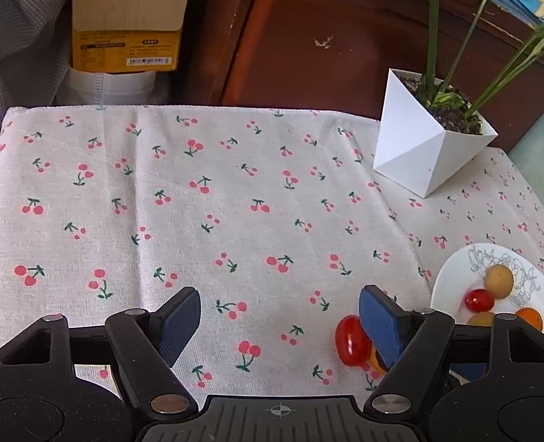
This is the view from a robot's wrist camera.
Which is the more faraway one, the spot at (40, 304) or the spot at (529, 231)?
the spot at (529, 231)
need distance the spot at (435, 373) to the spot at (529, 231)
about 15.4 inches
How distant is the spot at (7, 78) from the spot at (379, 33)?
about 14.4 inches
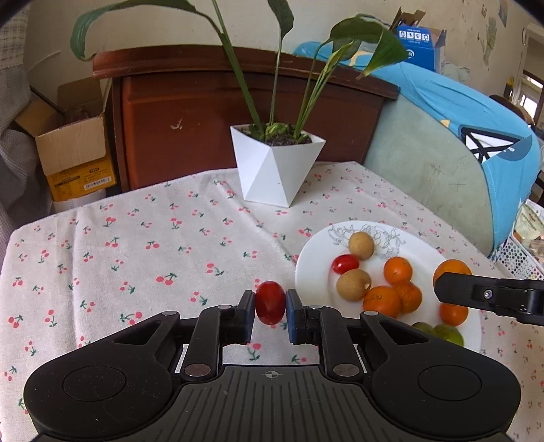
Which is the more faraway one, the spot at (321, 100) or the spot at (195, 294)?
the spot at (321, 100)
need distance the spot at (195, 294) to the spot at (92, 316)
about 3.5 inches
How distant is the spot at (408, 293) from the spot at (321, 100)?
about 11.9 inches
